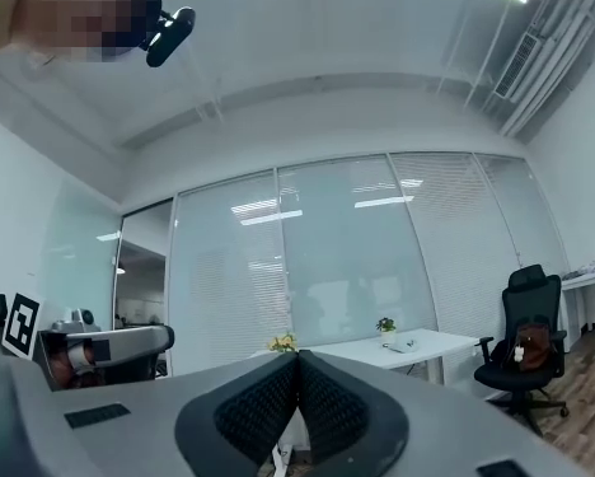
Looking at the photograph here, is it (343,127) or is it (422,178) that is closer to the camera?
(422,178)

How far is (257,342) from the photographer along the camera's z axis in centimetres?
124.0

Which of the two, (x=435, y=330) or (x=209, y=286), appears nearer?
(x=435, y=330)

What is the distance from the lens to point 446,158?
1605 mm

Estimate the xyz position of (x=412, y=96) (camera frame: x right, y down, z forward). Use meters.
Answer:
(1.444, -1.851, 1.959)

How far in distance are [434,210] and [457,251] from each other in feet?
1.279

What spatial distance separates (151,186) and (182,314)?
61.08 inches

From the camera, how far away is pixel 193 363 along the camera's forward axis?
122.0 centimetres

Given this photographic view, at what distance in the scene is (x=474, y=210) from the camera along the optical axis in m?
1.382

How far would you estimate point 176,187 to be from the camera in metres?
1.836

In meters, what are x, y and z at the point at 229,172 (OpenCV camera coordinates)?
(-0.663, -0.656, 1.795)

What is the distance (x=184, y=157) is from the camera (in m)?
1.988

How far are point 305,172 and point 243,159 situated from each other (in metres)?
0.651

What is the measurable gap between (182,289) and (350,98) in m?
2.698

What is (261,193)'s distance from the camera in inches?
66.11

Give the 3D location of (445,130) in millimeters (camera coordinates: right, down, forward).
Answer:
(1647, -1256, 1714)

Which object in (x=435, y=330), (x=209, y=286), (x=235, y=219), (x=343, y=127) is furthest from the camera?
(x=343, y=127)

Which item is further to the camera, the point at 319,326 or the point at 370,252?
the point at 370,252

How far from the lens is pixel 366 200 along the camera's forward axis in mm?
1541

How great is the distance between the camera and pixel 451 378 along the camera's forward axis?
98.1 cm

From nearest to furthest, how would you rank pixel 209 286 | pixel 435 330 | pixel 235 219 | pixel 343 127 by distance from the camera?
pixel 435 330
pixel 209 286
pixel 235 219
pixel 343 127

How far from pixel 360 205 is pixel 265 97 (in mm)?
1889

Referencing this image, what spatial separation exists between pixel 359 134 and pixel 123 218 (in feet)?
9.320
